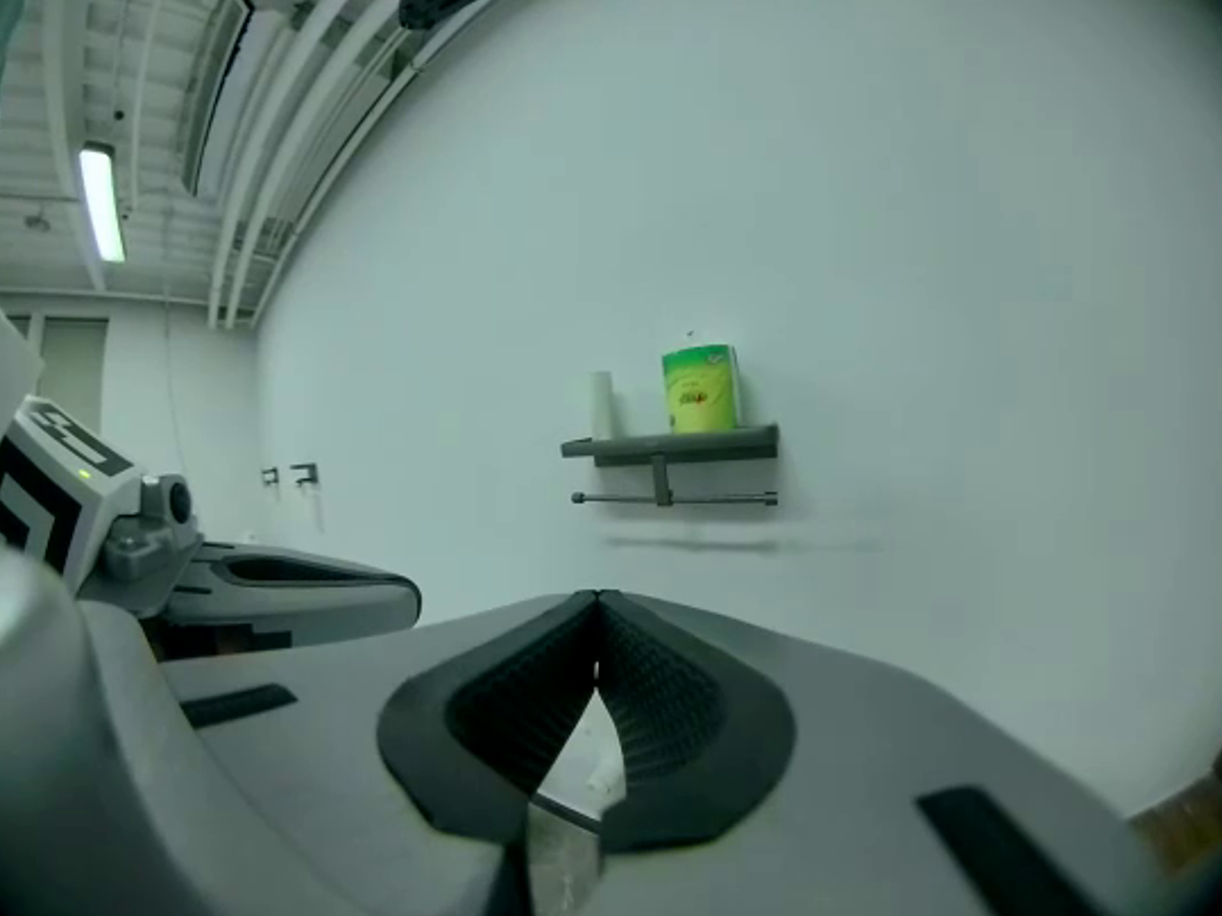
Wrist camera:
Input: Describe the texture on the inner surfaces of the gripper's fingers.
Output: The dark inner surfaces have a ridged, textured pattern.
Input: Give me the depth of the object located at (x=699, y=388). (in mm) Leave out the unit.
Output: 394
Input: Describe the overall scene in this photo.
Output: A robot gripper is in the foreground, facing a large pale wall with a small dark shelf and a bar beneath it. A green and yellow package and a white cylinder sit on the shelf. On the left, another robot gripper is visible, with pipes and a lit ceiling lamp above.
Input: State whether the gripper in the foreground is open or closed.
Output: The gripper is closed, with its fingertips touching.
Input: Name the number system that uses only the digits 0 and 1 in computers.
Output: Binary
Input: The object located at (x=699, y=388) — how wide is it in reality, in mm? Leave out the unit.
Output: 92
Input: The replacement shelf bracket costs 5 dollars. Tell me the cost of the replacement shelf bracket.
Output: 5 dollars
